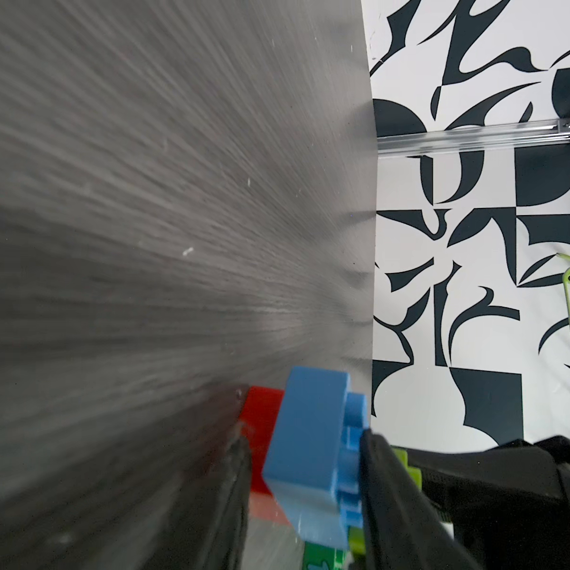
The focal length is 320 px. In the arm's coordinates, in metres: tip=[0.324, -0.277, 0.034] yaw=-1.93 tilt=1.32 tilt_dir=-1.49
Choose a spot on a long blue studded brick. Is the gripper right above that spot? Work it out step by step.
Long blue studded brick: at (308, 443)
Where the gripper would land: (303, 454)
Error right in the image ≈ -0.009 m
Error up in the image ≈ 0.009 m
Image right, in the arm's axes = (cos(yaw), sin(yaw)) = (cos(-1.93), sin(-1.93)) = (-0.352, -0.936)
Image up, in the arm's axes = (-sin(yaw), cos(yaw)) = (0.936, -0.352)
Move = error right × image right + error up × image up = -0.009 × (-0.352, -0.936) + 0.009 × (0.936, -0.352) = (0.012, 0.005) m
New position = tip + move = (0.324, -0.277) + (0.012, 0.005) = (0.336, -0.272) m
Distance to move = √(0.012² + 0.005²) = 0.013 m
Lined up (within 0.02 m)? 0.013 < 0.02, so yes
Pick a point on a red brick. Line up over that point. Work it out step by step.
Red brick: at (262, 424)
Where the gripper would land: (303, 454)
Error right in the image ≈ 0.008 m (measured parallel to the ground, though from here the point appears left of the landing spot)
Error up in the image ≈ 0.003 m
Image right, in the arm's axes = (cos(yaw), sin(yaw)) = (cos(-1.93), sin(-1.93)) = (-0.352, -0.936)
Image up, in the arm's axes = (-sin(yaw), cos(yaw)) = (0.936, -0.352)
Move = error right × image right + error up × image up = 0.008 × (-0.352, -0.936) + 0.003 × (0.936, -0.352) = (0.000, -0.009) m
New position = tip + move = (0.324, -0.277) + (0.000, -0.009) = (0.324, -0.286) m
Distance to move = √(0.000² + (-0.009)²) = 0.009 m
Lined up before the move (within 0.02 m)? 0.009 < 0.02, so yes
